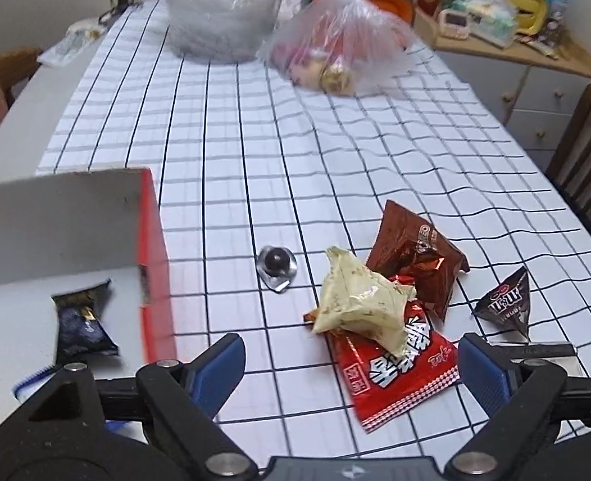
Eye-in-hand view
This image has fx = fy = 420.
- Does the brown packet at (416,255) lie farther from the camera than the red box at (151,251)?
- Yep
- how far away is the black packet at (82,323) from the camera in this shot
Use a full sentence.
- The picture puts the black packet at (82,323) at a depth of 28.2 centimeters.
- What is the depth value of the wrapped chocolate ball at (276,261)? Use a full sentence.
- The wrapped chocolate ball at (276,261) is at a depth of 37.2 centimeters.
- Give me the depth of the spot at pixel (151,142). Use a full sentence.
- Measured from the camera, the spot at pixel (151,142) is 49.1 centimeters away.
- Please compute the straight-line distance between the small dark packet at (509,304) and the red packet at (396,369). Use a full sentence.
- The vector from the small dark packet at (509,304) to the red packet at (396,369) has a length of 12.3 centimeters.
- Estimate the real-world distance between the brown packet at (416,255) and the red box at (151,251). Use a full sentence.
- The brown packet at (416,255) and the red box at (151,251) sit about 20.7 centimeters from each other.
